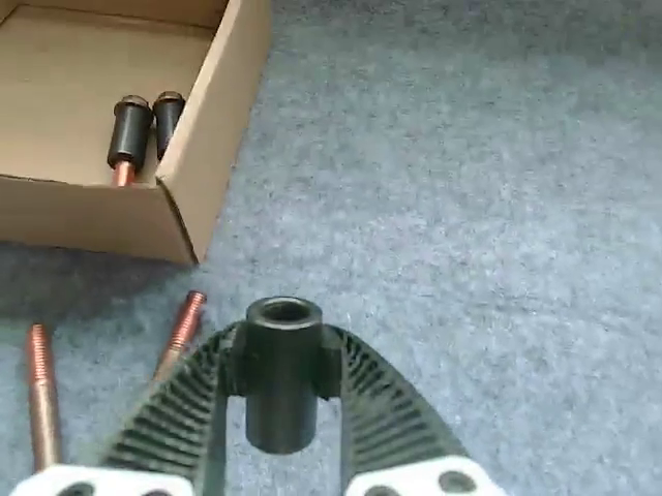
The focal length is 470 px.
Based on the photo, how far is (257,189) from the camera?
9.86 inches

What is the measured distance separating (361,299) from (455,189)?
85mm

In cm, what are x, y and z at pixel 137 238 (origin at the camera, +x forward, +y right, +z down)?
(20.8, -8.2, 0.0)

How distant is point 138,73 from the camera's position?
0.29 meters

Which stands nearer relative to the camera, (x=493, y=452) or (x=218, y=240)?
(x=493, y=452)

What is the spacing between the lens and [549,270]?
23.2 cm

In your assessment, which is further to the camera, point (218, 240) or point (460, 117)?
point (460, 117)

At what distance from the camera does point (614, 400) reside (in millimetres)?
200

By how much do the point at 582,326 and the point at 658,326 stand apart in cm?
3.6

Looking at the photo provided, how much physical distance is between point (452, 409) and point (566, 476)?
0.159 feet

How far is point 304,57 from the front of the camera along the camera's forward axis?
0.31 meters

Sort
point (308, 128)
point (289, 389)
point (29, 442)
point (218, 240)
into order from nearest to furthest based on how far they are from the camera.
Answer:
1. point (289, 389)
2. point (29, 442)
3. point (218, 240)
4. point (308, 128)

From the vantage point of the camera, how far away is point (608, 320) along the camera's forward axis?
0.720 feet

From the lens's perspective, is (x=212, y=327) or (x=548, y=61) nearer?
(x=212, y=327)

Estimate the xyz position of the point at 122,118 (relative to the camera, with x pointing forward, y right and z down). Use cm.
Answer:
(25.0, -10.6, -6.4)

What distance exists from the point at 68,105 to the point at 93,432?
18.9 centimetres

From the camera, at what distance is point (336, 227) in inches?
9.42

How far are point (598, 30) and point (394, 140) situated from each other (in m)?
0.19

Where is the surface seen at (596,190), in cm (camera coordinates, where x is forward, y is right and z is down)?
(25.9, 14.9, -2.6)

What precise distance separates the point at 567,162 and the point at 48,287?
0.28 metres

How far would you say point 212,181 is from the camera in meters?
0.22

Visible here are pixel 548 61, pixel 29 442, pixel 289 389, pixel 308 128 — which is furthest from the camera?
pixel 548 61

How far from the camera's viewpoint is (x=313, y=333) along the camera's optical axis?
11.2cm
